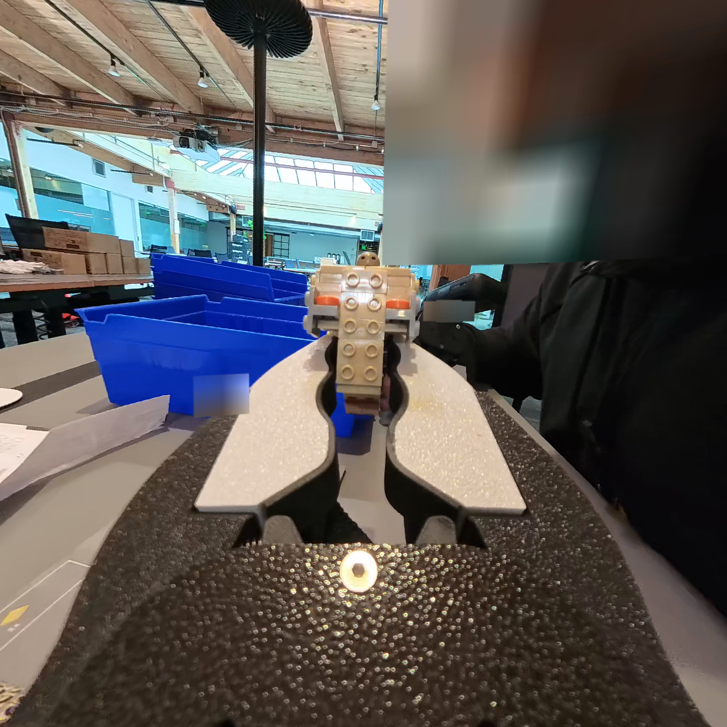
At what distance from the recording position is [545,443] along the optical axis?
0.36m

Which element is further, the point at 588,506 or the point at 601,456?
the point at 601,456

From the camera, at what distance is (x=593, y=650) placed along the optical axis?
4.1 cm

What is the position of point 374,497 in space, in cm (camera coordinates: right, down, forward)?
(0.9, 10.6, 24.1)

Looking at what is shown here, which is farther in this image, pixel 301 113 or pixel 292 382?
pixel 301 113

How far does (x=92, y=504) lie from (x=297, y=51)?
6.122 ft

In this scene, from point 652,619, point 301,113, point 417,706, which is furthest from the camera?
point 301,113

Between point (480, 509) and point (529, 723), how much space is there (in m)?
0.03

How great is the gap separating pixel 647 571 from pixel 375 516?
0.609ft

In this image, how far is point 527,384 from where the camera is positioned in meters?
0.48

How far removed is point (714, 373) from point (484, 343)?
27.7cm

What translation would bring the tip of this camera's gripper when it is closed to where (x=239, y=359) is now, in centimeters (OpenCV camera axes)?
(-11.8, 0.7, 14.9)

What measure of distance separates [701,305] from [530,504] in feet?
0.86

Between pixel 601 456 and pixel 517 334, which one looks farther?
pixel 517 334

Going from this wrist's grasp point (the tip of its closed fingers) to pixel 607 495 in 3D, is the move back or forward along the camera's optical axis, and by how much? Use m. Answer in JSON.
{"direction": "forward", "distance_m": 0.136}

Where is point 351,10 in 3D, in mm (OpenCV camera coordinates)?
(-122, -3516, 3034)

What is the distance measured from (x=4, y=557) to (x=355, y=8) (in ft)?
15.11

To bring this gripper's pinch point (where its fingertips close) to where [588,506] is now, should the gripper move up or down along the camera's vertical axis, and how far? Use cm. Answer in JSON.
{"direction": "down", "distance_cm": 4.0}

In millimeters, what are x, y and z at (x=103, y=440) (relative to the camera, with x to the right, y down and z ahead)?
(-215, 64, 252)

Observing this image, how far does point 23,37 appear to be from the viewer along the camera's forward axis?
3643mm

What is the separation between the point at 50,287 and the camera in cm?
154.6

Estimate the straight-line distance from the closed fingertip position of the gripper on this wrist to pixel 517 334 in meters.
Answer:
0.40

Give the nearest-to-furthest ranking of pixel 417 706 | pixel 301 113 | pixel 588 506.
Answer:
pixel 417 706 < pixel 588 506 < pixel 301 113

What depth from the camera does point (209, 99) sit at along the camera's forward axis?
4909 mm

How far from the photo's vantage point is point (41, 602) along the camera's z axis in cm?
14.3

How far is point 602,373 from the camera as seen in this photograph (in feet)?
0.95

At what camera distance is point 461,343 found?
14.56 inches
